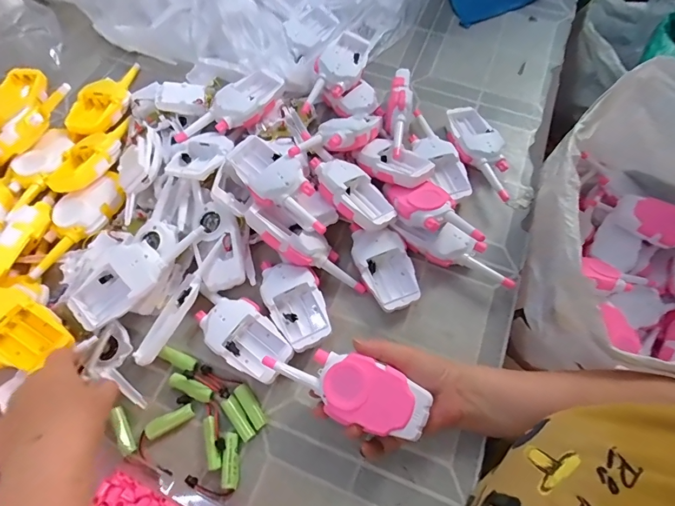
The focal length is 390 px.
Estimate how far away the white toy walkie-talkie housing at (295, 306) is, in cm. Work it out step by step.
Edge pixels: (281, 262), (306, 349)
Physical span ~ 10.8 cm
Span in the image = sqrt((306 - 281)**2 + (349 - 262)**2) = 91 px
Distance = focal length * physical span / span in the image = 390 * 10.8 / 91 = 46.3 cm
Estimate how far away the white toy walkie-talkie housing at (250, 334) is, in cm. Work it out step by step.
Edge pixels: (199, 311), (271, 383)
Physical span ~ 11.8 cm
Span in the image = sqrt((271 - 199)**2 + (383 - 311)**2) = 102 px
Distance = focal length * physical span / span in the image = 390 * 11.8 / 102 = 45.1 cm
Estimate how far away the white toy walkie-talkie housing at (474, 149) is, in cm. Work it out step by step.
Edge pixels: (447, 110), (506, 202)
Physical span ~ 15.4 cm
Span in the image = sqrt((506 - 447)**2 + (202 - 110)**2) = 109 px
Distance = focal length * physical span / span in the image = 390 * 15.4 / 109 = 55.1 cm
